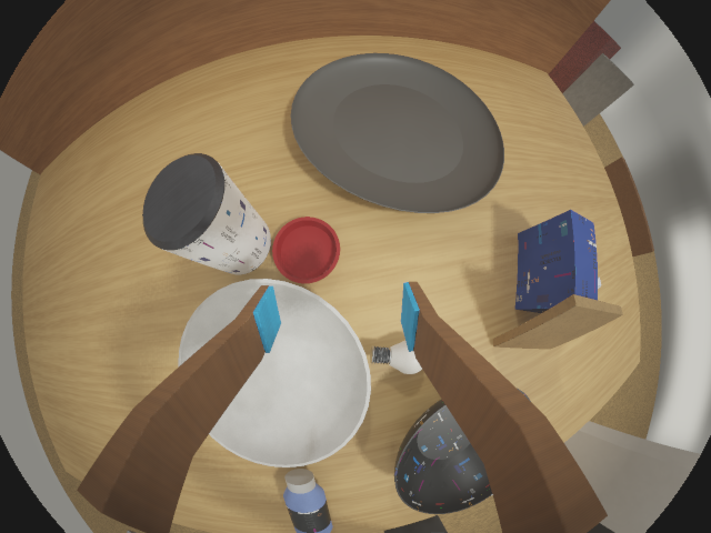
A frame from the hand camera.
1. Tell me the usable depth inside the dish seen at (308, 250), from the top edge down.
about 1.0 cm
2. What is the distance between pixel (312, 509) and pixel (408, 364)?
about 18.5 cm
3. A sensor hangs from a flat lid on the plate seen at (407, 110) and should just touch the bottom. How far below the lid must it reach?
about 2.9 cm
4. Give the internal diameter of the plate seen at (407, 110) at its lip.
about 26.7 cm
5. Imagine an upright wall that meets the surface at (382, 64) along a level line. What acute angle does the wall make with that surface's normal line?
about 32 degrees
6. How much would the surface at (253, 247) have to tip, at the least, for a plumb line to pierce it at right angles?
about 90 degrees
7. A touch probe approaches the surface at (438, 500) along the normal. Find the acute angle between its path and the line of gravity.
about 67 degrees
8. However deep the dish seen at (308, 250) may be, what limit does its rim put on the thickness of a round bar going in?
about 5.8 cm
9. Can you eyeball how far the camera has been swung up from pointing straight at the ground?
about 10 degrees
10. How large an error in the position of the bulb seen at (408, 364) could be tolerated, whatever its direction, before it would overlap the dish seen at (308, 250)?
about 7.7 cm
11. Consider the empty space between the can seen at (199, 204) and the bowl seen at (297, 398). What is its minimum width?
about 1.3 cm
